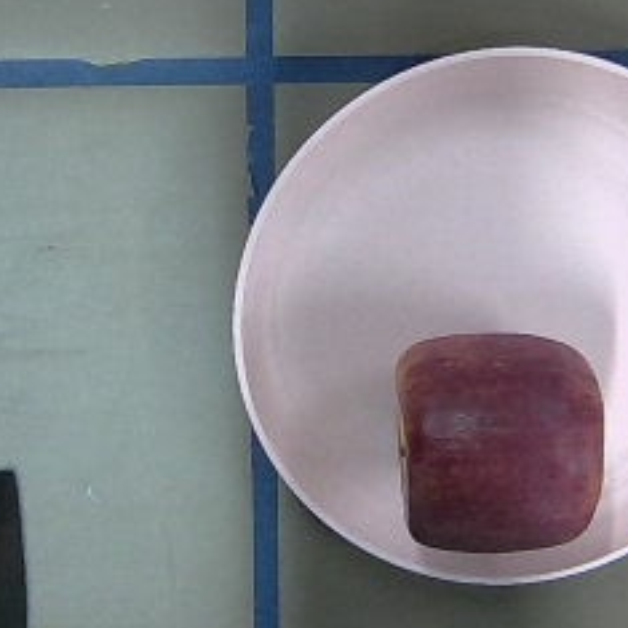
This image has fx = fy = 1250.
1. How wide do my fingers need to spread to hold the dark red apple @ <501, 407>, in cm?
Approx. 6.5 centimetres
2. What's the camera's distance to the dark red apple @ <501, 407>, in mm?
Approx. 399 millimetres
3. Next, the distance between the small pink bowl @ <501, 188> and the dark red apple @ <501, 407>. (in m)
Approx. 0.093 metres
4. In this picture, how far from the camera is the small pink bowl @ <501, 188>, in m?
Approx. 0.460 metres
